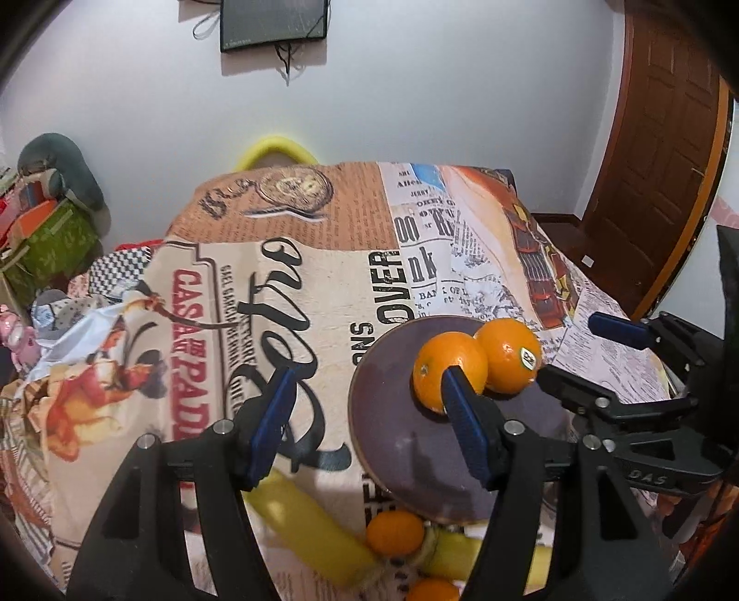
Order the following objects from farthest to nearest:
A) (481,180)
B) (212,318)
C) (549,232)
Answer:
(549,232) > (481,180) > (212,318)

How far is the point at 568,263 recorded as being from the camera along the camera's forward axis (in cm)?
39.2

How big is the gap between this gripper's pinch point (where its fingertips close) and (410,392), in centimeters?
10.9

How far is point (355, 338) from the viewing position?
10.75 inches

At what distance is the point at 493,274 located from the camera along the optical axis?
0.339m

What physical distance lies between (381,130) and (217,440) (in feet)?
4.189

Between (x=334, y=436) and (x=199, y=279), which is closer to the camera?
(x=334, y=436)

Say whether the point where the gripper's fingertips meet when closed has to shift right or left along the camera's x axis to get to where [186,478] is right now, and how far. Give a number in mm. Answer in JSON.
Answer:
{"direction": "left", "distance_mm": 52}

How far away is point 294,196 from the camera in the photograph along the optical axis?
417 mm

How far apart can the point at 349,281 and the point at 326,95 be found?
993 mm

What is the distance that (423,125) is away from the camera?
110.0cm

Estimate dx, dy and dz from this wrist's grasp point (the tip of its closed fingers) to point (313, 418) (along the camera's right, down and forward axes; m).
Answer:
(-0.045, 0.060, 0.076)

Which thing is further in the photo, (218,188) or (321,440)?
(218,188)

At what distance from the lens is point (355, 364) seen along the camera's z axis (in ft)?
0.822

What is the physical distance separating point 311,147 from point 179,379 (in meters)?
1.115

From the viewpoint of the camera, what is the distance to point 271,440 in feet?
0.261

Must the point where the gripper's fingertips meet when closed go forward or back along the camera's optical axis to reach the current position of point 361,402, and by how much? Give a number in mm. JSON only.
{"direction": "forward", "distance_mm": 72}

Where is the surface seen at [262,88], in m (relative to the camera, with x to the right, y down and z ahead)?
(-0.418, -0.809, 0.822)

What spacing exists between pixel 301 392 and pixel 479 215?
1.197 feet

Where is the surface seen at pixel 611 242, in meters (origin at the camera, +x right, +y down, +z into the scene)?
(1.701, -0.393, 1.441)

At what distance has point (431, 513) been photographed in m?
0.142

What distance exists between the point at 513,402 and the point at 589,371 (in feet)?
0.384

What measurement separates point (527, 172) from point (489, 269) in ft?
4.938

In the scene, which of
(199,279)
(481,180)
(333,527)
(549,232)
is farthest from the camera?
(549,232)

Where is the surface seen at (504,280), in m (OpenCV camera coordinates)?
(0.170, -0.023, 0.333)

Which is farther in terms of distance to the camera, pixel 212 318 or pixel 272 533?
pixel 212 318

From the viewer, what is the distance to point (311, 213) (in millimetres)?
404
